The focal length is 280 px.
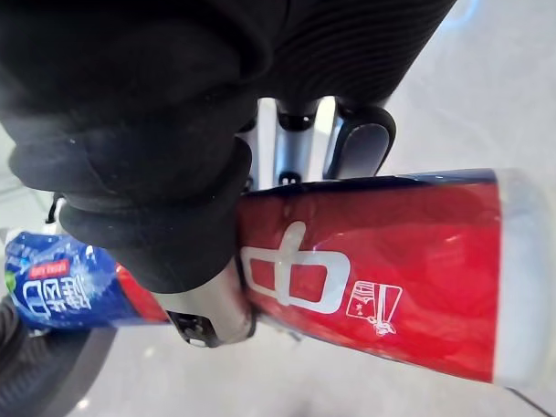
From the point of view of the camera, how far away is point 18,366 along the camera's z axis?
0.13 meters

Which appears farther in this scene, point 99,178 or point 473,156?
point 473,156

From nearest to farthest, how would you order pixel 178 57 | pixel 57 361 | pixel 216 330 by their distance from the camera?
1. pixel 178 57
2. pixel 216 330
3. pixel 57 361

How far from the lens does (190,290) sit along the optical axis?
0.245ft

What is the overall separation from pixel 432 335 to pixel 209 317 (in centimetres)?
6.3

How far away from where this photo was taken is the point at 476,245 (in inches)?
2.66

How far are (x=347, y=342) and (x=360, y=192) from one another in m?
0.04

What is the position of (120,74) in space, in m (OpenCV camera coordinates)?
(-0.024, -0.020, 0.042)

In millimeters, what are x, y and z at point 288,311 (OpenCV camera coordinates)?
(3, 33, 86)

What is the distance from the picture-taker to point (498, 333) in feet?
0.23

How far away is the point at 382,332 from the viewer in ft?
0.26

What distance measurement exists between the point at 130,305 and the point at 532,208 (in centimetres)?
12.9

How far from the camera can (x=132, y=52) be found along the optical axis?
0.134ft

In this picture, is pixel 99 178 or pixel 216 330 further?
pixel 216 330

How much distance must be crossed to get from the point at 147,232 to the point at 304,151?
8.6 cm

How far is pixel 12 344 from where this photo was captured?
0.13 m

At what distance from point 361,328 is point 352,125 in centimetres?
6.6

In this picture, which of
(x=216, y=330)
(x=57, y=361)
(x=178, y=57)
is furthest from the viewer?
(x=57, y=361)

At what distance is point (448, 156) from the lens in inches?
13.20

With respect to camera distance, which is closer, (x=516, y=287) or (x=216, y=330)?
(x=516, y=287)

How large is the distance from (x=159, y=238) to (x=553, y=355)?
95mm

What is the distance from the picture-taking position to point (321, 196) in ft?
0.28

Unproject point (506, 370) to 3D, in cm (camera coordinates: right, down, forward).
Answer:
(5.6, 4.0, 6.7)
